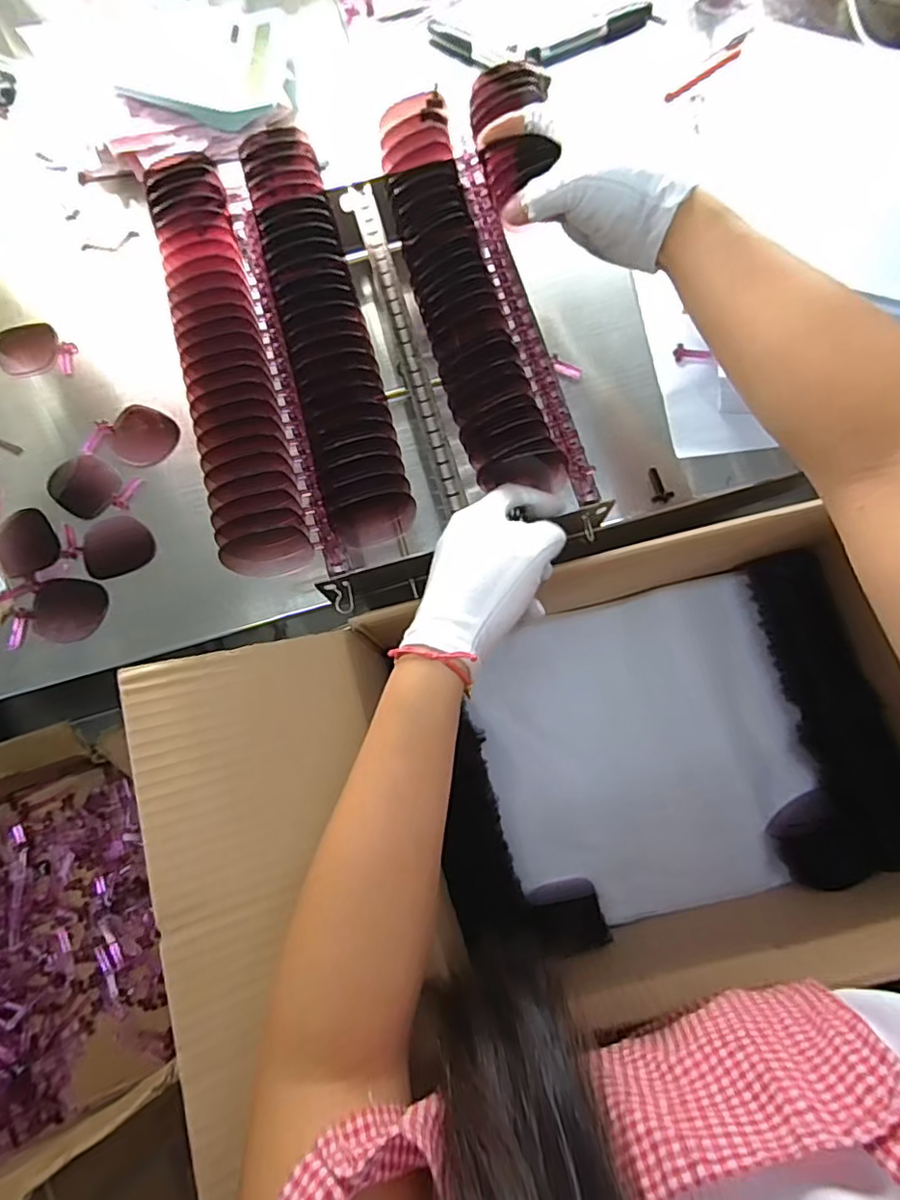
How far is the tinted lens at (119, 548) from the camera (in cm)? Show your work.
Edges: (82, 548), (156, 548)
Real span: about 5.8 cm
Apparent span = 156 - 82 = 74 px
Focal length: about 580 px
Distance = focal length * real span / apparent span = 580 * 5.8 / 74 = 45.5 cm
